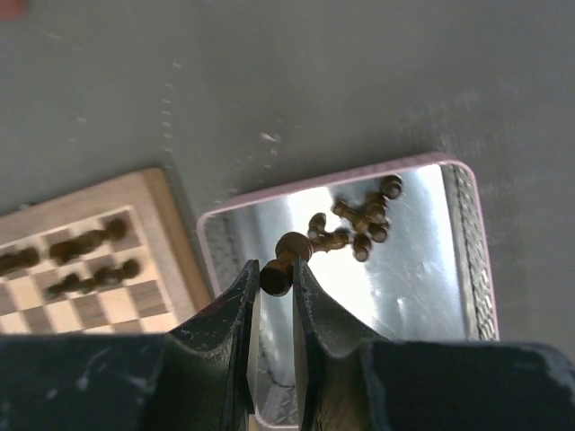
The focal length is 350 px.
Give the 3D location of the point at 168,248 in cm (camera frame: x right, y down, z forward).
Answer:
(-9.2, 2.3, 27.1)

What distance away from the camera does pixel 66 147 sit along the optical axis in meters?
0.298

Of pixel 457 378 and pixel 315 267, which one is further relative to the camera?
pixel 315 267

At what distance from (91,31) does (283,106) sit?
16.3cm

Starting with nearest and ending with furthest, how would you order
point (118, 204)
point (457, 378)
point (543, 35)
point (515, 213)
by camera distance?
point (457, 378) < point (543, 35) < point (515, 213) < point (118, 204)

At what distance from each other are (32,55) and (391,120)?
290 mm

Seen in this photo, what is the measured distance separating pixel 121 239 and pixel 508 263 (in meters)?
0.289

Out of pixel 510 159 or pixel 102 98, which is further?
pixel 102 98

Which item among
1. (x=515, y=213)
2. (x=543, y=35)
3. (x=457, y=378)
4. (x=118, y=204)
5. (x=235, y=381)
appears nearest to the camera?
(x=457, y=378)

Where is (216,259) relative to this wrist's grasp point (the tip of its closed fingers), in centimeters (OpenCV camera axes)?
(-4.6, 0.9, 10.2)

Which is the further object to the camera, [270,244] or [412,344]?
[270,244]

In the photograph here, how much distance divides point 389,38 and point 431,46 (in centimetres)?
2.7

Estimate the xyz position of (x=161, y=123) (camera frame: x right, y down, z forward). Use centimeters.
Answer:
(-9.9, -7.4, 27.5)

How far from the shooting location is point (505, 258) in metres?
0.245

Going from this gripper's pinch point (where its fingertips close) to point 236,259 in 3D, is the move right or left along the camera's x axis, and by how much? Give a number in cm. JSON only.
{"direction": "left", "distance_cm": 3.7}

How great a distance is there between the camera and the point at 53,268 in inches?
11.84

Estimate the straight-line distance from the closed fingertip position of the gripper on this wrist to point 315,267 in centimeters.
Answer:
12.9

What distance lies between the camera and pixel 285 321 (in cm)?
29.1

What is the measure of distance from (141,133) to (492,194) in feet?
0.868

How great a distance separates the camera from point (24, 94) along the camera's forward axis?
11.60 inches

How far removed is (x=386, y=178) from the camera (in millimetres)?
234

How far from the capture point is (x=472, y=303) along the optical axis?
25.4 centimetres

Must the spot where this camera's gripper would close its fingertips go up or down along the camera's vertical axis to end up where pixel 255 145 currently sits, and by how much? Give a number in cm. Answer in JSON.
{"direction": "up", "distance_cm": 7.4}

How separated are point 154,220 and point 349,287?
158mm

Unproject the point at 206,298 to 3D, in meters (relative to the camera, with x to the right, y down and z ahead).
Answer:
(-0.068, 0.067, 0.292)

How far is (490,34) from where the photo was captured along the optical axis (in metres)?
0.215

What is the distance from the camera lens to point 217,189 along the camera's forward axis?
277mm
